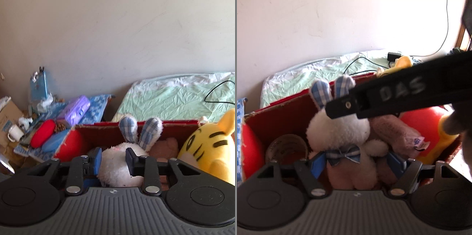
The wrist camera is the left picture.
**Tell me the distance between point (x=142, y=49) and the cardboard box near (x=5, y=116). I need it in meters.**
1.090 m

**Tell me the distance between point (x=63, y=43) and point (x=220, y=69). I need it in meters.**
0.764 m

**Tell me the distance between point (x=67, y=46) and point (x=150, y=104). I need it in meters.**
0.521 m

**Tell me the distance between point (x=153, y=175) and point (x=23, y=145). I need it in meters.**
0.764 m

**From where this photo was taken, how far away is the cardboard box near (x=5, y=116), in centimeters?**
81.5 cm

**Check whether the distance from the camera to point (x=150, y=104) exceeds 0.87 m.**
no

